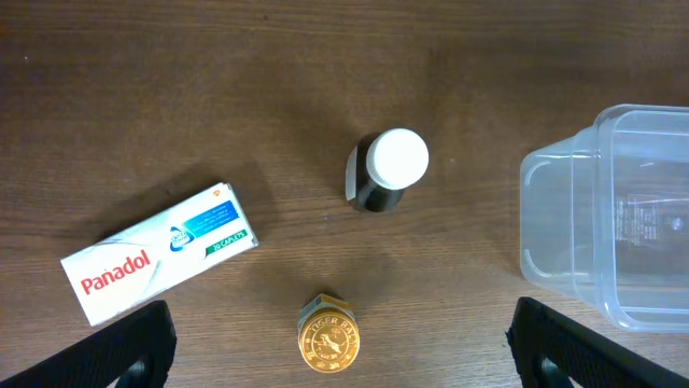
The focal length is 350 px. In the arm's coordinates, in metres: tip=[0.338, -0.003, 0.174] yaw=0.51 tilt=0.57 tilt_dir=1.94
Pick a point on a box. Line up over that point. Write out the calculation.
Box: at (121, 271)
Where the gripper would land: (323, 261)
Offset right in the image ≈ -0.138 m
Offset up in the image ≈ -0.004 m
Image right, in the arm's axes = (cos(yaw), sin(yaw)) = (cos(0.51), sin(0.51)) = (0.873, 0.488)
Image up, in the arm's axes = (-sin(yaw), cos(yaw)) = (-0.488, 0.873)
Move = offset right × image right + offset up × image up = -0.138 × (0.873, 0.488) + (-0.004) × (-0.488, 0.873) = (-0.119, -0.071) m
New position = tip + move = (0.338, -0.003) + (-0.119, -0.071) = (0.219, -0.074) m
Distance to move = √((-0.119)² + (-0.071)²) = 0.139 m
Lined up before the move (within 0.02 m)? 0.139 ≥ 0.02, so no
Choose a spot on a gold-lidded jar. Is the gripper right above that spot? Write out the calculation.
Gold-lidded jar: at (326, 327)
Where the gripper would land: (323, 261)
Offset right in the image ≈ 0.002 m
Offset up in the image ≈ -0.038 m
Image right, in the arm's axes = (cos(yaw), sin(yaw)) = (cos(0.51), sin(0.51)) = (0.873, 0.488)
Image up, in the arm's axes = (-sin(yaw), cos(yaw)) = (-0.488, 0.873)
Move = offset right × image right + offset up × image up = 0.002 × (0.873, 0.488) + (-0.038) × (-0.488, 0.873) = (0.020, -0.032) m
New position = tip + move = (0.338, -0.003) + (0.020, -0.032) = (0.358, -0.035) m
Distance to move = √(0.020² + (-0.032)²) = 0.038 m
Lined up (within 0.02 m)? 0.038 ≥ 0.02, so no
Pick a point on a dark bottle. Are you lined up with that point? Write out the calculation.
Dark bottle: at (389, 156)
Where the gripper would land: (323, 261)
Offset right in the image ≈ 0.030 m
Offset up in the image ≈ 0.061 m
Image right, in the arm's axes = (cos(yaw), sin(yaw)) = (cos(0.51), sin(0.51)) = (0.873, 0.488)
Image up, in the arm's axes = (-sin(yaw), cos(yaw)) = (-0.488, 0.873)
Move = offset right × image right + offset up × image up = 0.030 × (0.873, 0.488) + 0.061 × (-0.488, 0.873) = (-0.004, 0.068) m
New position = tip + move = (0.338, -0.003) + (-0.004, 0.068) = (0.334, 0.065) m
Distance to move = √((-0.004)² + 0.068²) = 0.068 m
Lined up (within 0.02 m)? 0.068 ≥ 0.02, so no
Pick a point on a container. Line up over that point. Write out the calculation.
Container: at (604, 206)
Where the gripper would land: (323, 261)
Offset right in the image ≈ 0.166 m
Offset up in the image ≈ 0.040 m
Image right, in the arm's axes = (cos(yaw), sin(yaw)) = (cos(0.51), sin(0.51)) = (0.873, 0.488)
Image up, in the arm's axes = (-sin(yaw), cos(yaw)) = (-0.488, 0.873)
Move = offset right × image right + offset up × image up = 0.166 × (0.873, 0.488) + 0.040 × (-0.488, 0.873) = (0.125, 0.116) m
New position = tip + move = (0.338, -0.003) + (0.125, 0.116) = (0.463, 0.113) m
Distance to move = √(0.125² + 0.116²) = 0.171 m
Lined up before the move (within 0.02 m)? 0.171 ≥ 0.02, so no
